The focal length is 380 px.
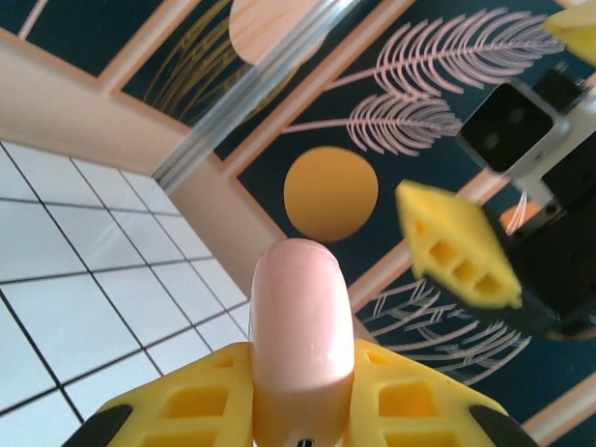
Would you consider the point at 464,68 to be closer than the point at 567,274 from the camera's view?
No

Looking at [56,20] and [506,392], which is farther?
[506,392]

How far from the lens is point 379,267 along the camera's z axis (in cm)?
69.2

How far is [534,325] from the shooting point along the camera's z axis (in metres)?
0.16

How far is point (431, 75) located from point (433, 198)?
1.957 feet

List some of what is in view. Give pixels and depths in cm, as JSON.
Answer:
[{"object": "charging case", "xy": [300, 337], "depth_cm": 7.1}]

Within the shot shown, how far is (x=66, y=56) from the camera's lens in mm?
449

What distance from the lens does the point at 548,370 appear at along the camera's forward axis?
24.32 inches

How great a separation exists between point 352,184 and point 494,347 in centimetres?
36.8

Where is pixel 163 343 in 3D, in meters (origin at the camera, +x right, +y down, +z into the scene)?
(-0.146, 0.130, 0.411)

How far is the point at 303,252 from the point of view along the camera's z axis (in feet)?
0.27

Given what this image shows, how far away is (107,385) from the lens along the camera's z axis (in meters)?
0.32

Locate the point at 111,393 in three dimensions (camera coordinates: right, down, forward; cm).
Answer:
(-15.5, 14.2, 31.4)

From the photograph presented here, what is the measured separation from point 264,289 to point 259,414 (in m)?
0.02

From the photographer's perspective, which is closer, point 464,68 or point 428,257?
point 428,257

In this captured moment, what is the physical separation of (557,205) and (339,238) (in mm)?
534

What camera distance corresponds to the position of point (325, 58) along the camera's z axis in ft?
2.38

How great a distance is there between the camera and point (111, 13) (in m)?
0.45
